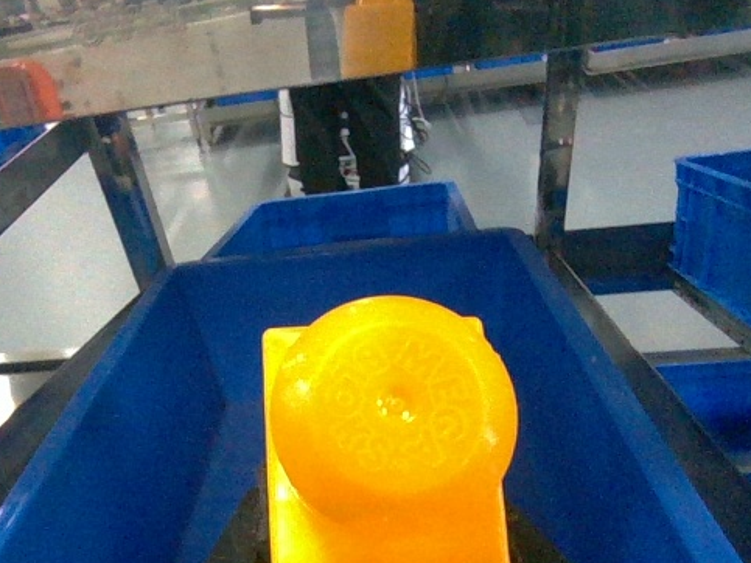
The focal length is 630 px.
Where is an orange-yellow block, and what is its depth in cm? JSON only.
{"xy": [391, 406], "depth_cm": 6.6}
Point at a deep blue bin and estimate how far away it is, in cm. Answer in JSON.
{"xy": [737, 207], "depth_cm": 76.6}
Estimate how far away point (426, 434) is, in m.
0.066
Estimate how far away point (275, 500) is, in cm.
7.5
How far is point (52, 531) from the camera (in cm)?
36.8
